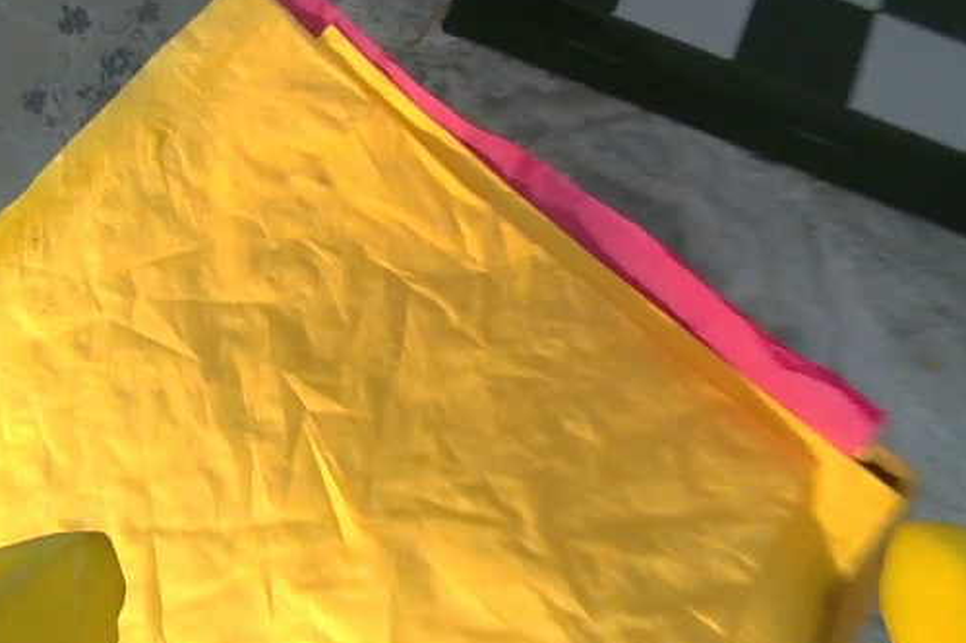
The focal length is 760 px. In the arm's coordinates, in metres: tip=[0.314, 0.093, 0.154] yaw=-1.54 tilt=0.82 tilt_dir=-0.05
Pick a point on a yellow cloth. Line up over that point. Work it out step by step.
Yellow cloth: at (422, 489)
Spot straight below the gripper: (462, 576)
Gap right in the picture ~ -0.009 m
Gap up in the picture ~ 0.020 m
Picture right, in the arm's axes = (cos(yaw), sin(yaw)) = (cos(-1.54), sin(-1.54)) = (0.031, -1.000)
Picture up, in the arm's axes = (-sin(yaw), cos(yaw)) = (1.000, 0.031)
Move = gap right * picture right + gap up * picture up = -0.009 * (0.031, -1.000) + 0.020 * (1.000, 0.031) = (0.020, 0.010) m
Goal = tip + move = (0.314, 0.093) + (0.020, 0.010) = (0.334, 0.103) m
Distance to move = sqrt(0.020**2 + 0.010**2) = 0.022 m
Lined up before moving (within 0.02 m)? 0.022 >= 0.02, so no
